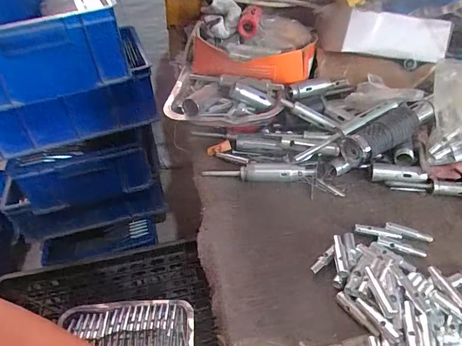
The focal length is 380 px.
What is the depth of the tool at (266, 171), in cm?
52.1
